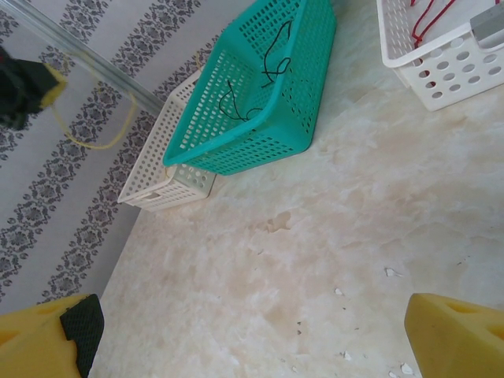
Operator: Find the left/right offset of the teal basket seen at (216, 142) relative to the tips of the gripper. Measure in millimetres. Just the number. Count right as positive.
Robot: -45
Operator: Find the depth of the teal basket. Measure in millimetres. Just the number.
Robot: 390
